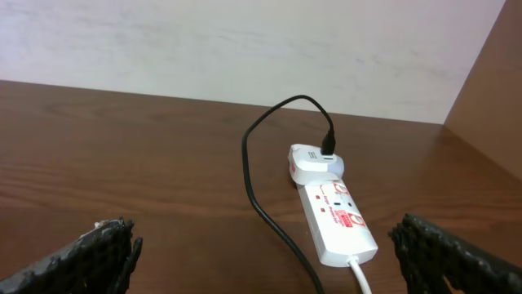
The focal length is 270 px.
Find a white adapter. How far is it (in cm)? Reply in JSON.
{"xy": [347, 247], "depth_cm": 26.7}
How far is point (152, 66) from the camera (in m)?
0.56
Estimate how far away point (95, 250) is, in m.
0.07
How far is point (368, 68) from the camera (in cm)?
58.8
